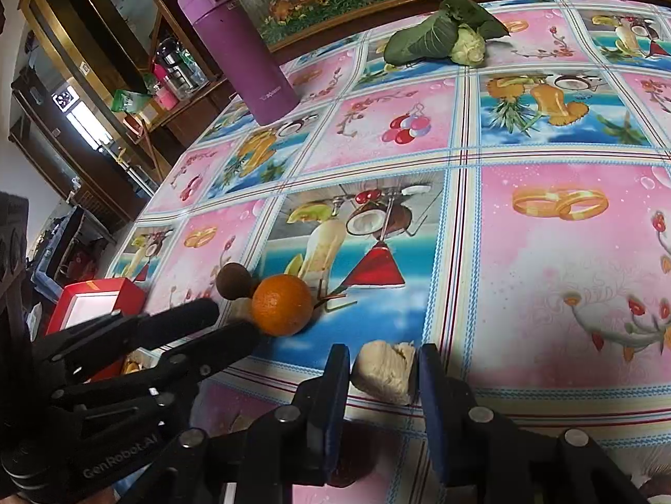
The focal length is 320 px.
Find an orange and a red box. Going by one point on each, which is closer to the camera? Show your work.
Orange: pixel (282, 301), depth ≈ 14.7 cm
Red box: pixel (121, 299), depth ≈ 22.3 cm
Comparison: 14.7 < 22.3
Closer: orange
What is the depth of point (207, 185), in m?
0.329
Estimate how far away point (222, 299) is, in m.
0.204
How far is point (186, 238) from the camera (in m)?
0.278
